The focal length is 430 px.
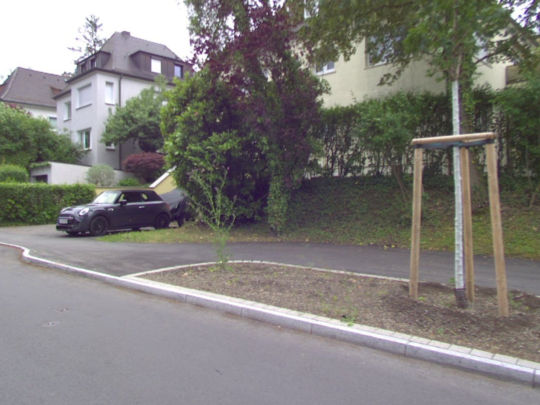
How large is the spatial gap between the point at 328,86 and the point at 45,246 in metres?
8.79

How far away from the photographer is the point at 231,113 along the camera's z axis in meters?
12.8

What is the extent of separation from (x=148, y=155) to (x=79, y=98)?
28.6ft

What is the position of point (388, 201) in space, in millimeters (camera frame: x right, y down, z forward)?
(3008, -45, 11679)

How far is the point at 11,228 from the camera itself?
603 inches

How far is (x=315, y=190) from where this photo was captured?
13.4m

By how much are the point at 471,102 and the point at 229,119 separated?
20.8 feet

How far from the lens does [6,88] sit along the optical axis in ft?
123

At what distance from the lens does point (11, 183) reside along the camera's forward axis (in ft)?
57.7

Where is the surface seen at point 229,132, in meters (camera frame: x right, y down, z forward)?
(-1.30, -2.16, 13.49)

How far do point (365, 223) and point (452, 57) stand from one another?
632 cm

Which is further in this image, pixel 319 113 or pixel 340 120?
pixel 340 120

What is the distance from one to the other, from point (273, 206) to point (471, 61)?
657 centimetres

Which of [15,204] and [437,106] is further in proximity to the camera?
[15,204]

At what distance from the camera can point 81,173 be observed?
22.4 metres

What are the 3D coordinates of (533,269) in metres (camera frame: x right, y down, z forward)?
(3.98, 0.99, 7.28)

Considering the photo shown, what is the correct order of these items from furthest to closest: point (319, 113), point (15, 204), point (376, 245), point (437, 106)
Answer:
point (15, 204) → point (437, 106) → point (319, 113) → point (376, 245)

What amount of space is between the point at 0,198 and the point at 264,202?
10.2 metres

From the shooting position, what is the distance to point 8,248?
1036cm

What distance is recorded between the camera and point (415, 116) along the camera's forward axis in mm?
10490

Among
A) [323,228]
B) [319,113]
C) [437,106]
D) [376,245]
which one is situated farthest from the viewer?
[437,106]

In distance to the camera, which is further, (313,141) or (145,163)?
(145,163)

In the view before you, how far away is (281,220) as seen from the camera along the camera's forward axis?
433 inches
